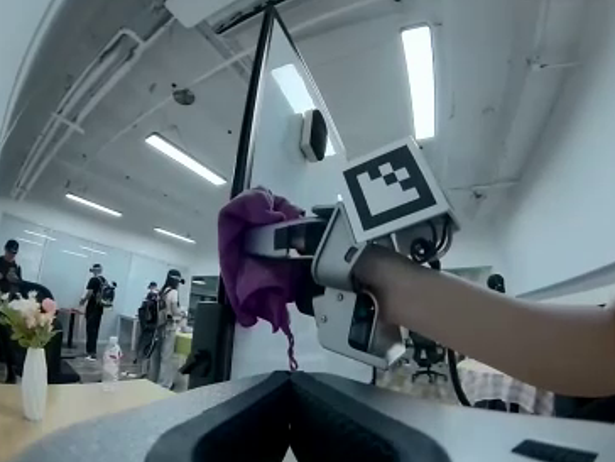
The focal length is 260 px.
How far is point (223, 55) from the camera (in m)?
2.03
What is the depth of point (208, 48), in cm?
203.5
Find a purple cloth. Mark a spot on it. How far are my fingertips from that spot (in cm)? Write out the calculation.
Where the fingertips would meet: at (301, 365), depth ≈ 11.0 cm
Purple cloth: at (261, 288), depth ≈ 23.3 cm
Forward = object depth - fingertip depth = 23.3 - 11.0 = 12.3 cm
Right of the fingertips ≈ -2.9 cm
Down from the fingertips ≈ -1.6 cm
Distance = sqrt(forward^2 + right^2 + down^2) = sqrt(12.3^2 + (-2.9)^2 + (-1.6)^2) = 12.7 cm
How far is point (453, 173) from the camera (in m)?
3.42
